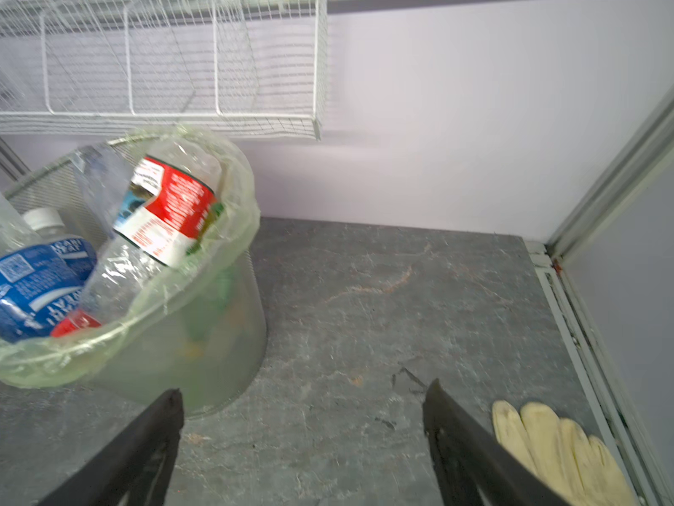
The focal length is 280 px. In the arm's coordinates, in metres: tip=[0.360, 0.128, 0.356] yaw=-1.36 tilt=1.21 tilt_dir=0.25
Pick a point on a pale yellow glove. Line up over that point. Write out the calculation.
Pale yellow glove: at (568, 459)
Spot straight below the gripper: (325, 488)
Gap right in the image ≈ 0.292 m
Gap up in the image ≈ 0.020 m
Image right, in the arm's axes = (cos(yaw), sin(yaw)) = (cos(-1.36), sin(-1.36)) = (0.209, -0.978)
Image up, in the arm's axes = (-sin(yaw), cos(yaw)) = (0.978, 0.209)
Move = gap right × image right + gap up × image up = 0.292 × (0.209, -0.978) + 0.020 × (0.978, 0.209) = (0.081, -0.281) m
New position = tip + move = (0.360, 0.128) + (0.081, -0.281) = (0.441, -0.153) m
Distance to move = √(0.081² + (-0.281)²) = 0.292 m
Already lined up (within 0.02 m)? 0.292 ≥ 0.02, so no
